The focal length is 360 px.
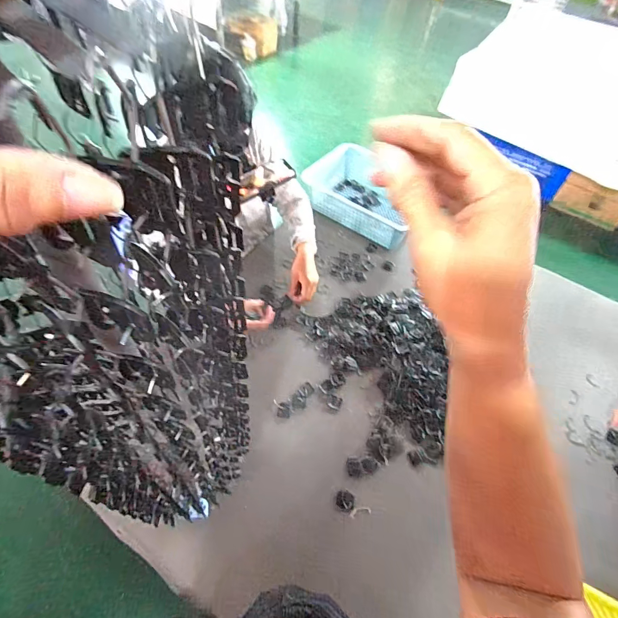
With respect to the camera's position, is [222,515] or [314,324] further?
[314,324]

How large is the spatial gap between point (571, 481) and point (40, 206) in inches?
42.28

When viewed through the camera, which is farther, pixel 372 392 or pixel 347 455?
pixel 372 392

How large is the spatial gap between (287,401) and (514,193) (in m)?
0.716

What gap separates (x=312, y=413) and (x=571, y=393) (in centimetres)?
63.5

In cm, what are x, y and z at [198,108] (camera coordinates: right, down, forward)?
(-5.1, -9.4, 16.8)

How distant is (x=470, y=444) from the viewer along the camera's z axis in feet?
0.764

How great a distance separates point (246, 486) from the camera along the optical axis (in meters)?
0.700

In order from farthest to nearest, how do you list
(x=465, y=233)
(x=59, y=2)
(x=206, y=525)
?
(x=206, y=525), (x=465, y=233), (x=59, y=2)

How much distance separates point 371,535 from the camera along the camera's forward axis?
0.676 m

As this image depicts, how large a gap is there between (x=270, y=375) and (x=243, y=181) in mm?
435

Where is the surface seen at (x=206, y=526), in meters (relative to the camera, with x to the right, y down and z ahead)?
(-0.186, 0.393, 0.655)

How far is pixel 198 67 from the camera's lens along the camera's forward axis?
16.0cm

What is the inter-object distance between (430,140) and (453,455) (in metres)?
0.201

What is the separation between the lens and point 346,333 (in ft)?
3.050

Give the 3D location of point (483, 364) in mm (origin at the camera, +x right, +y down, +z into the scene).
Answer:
(89, 28, 184)

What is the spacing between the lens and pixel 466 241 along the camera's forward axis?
0.165 m

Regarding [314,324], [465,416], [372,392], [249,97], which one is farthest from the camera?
[314,324]

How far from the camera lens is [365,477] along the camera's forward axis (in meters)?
0.737

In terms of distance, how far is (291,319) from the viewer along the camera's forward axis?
0.936m

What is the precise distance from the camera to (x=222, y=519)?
2.180ft

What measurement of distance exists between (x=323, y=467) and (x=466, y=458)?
0.555 m

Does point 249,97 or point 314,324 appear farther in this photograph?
point 314,324
